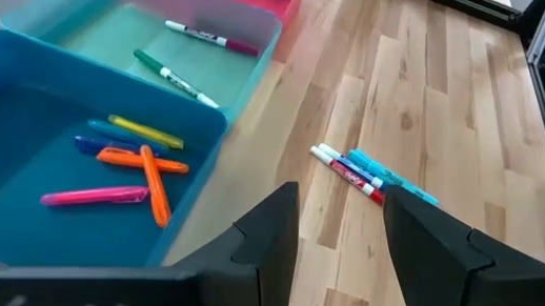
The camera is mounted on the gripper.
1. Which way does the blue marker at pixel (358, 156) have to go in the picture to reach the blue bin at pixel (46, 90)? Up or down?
Up.
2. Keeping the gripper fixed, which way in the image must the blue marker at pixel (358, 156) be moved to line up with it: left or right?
Left.
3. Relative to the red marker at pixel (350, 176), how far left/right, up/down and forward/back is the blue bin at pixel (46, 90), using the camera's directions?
341 mm left, 98 mm up and 34 mm back.
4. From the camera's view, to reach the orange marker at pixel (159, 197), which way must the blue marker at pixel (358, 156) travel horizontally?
Left.
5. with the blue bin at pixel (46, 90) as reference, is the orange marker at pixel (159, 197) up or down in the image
Down.
